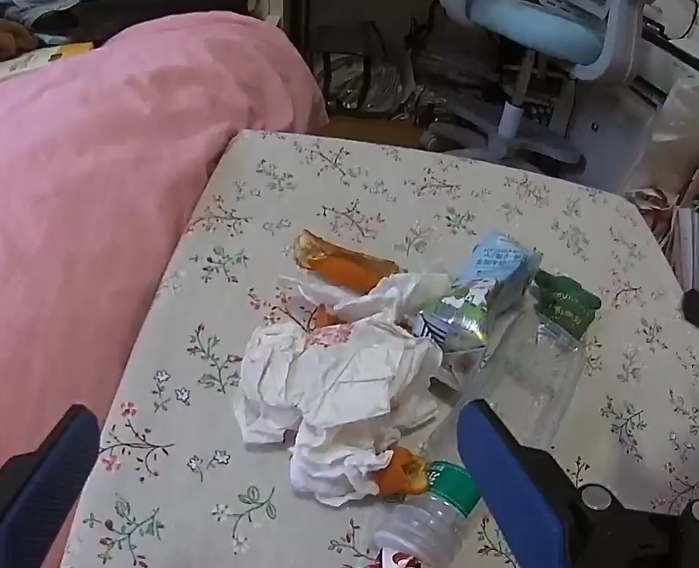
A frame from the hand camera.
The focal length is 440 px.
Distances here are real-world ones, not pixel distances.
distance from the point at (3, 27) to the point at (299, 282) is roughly 0.739 m
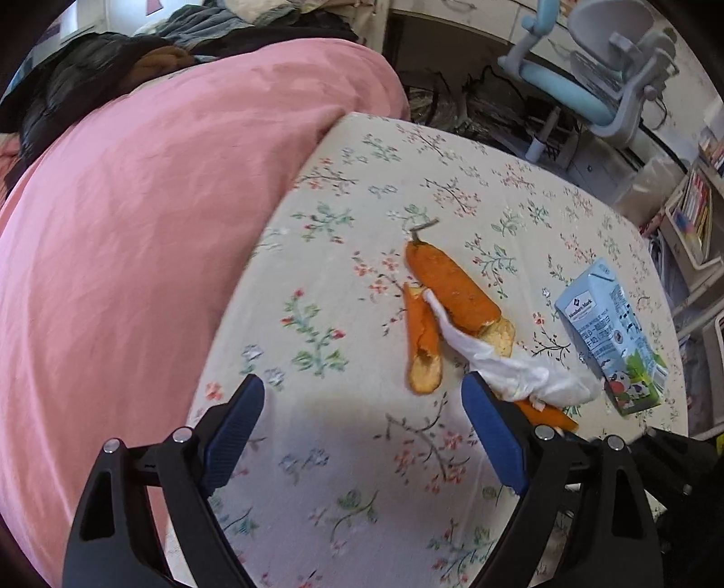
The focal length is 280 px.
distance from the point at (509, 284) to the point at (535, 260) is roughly 0.047 m
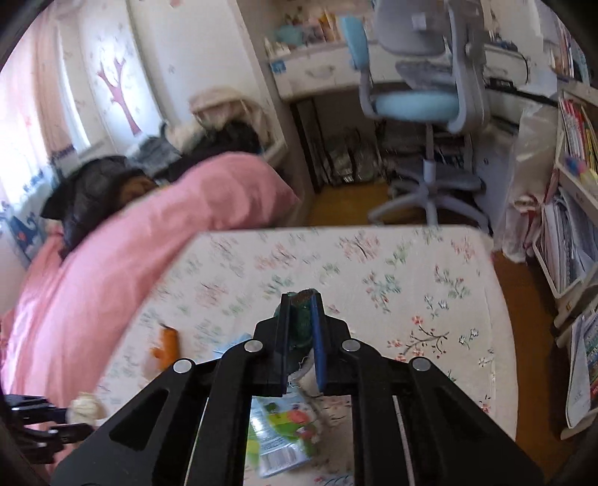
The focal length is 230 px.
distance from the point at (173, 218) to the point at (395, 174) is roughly 1.137 m
